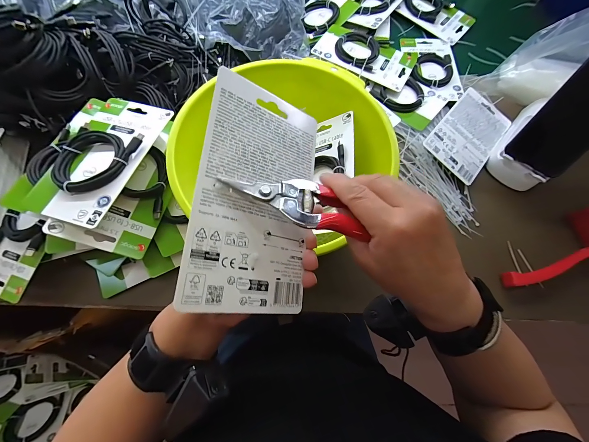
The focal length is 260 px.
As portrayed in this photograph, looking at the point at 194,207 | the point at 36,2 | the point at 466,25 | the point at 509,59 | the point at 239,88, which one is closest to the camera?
the point at 194,207

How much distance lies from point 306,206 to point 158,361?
0.17m

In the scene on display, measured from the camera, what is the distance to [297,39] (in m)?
0.47

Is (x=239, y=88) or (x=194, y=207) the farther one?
(x=239, y=88)

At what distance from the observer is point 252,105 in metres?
0.21

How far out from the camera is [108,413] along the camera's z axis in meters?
0.22

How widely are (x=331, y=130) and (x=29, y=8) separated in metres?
0.46

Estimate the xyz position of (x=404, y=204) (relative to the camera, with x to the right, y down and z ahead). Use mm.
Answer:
(78, -12, 182)

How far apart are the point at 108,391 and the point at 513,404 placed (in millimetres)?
366

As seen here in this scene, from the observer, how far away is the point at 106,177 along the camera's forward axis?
0.30m

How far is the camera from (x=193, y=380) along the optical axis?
0.640 feet

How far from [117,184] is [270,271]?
0.744ft

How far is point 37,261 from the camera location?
31.9cm

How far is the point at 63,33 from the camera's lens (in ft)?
1.15

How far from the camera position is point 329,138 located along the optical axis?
0.38 meters

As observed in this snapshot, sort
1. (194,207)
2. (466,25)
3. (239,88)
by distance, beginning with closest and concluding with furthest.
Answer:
1. (194,207)
2. (239,88)
3. (466,25)

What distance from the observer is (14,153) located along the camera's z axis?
39.8cm

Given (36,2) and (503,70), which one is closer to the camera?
(36,2)

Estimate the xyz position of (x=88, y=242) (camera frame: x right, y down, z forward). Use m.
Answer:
(-0.231, 0.024, 0.290)

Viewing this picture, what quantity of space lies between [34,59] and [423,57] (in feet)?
2.02

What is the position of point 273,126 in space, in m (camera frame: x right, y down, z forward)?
(-0.018, -0.081, 0.221)

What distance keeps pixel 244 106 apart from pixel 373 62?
0.38m

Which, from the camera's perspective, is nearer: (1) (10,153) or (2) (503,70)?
(1) (10,153)
